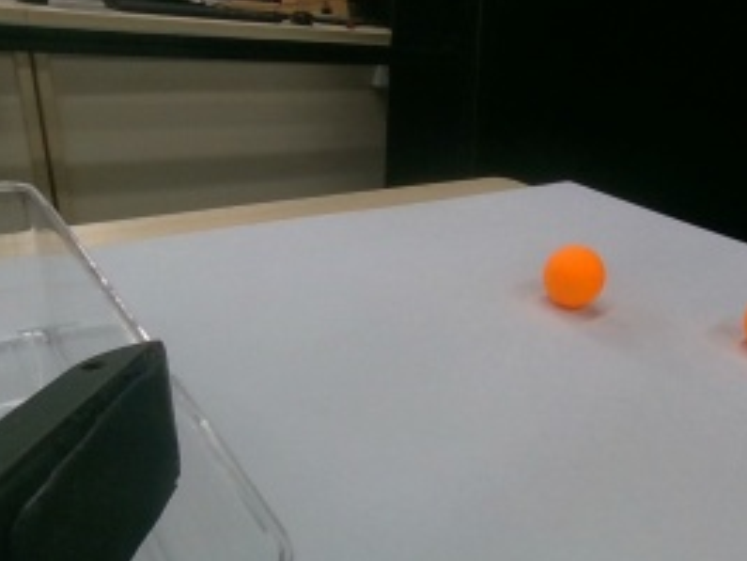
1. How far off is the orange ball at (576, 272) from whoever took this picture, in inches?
about 15.2 in
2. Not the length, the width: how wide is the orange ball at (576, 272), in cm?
about 3.7 cm
